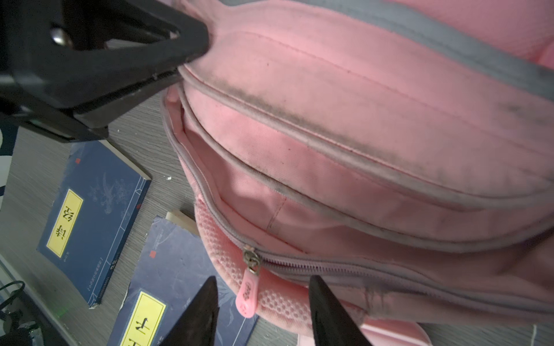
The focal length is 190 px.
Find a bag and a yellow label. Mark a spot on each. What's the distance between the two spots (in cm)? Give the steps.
Bag: pixel (358, 121), depth: about 9.1 cm
Yellow label: pixel (70, 209), depth: about 27.5 cm
Difference in the image plane: about 32.9 cm
Depth difference = 27.5 - 9.1 = 18.4 cm
Straight-line distance = sqrt(difference in the image plane^2 + depth difference^2) = sqrt(32.9^2 + 18.4^2) = 37.7 cm
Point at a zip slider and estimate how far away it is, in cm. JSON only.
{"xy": [247, 296], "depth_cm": 11.3}
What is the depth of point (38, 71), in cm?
7.6
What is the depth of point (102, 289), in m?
0.258
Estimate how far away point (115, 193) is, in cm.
25.1
